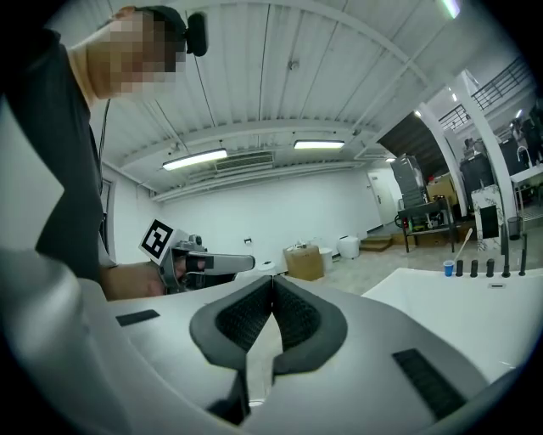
point (299, 222) camera depth:
3.43 m
depth order point (338, 152) vs point (223, 140) - farther:
point (338, 152)
point (337, 153) distance from viewpoint:
3.45 m
point (321, 164) observed depth:
3.32 m
range to point (323, 206):
3.60 m
point (321, 159) depth (from camera):
3.70 m
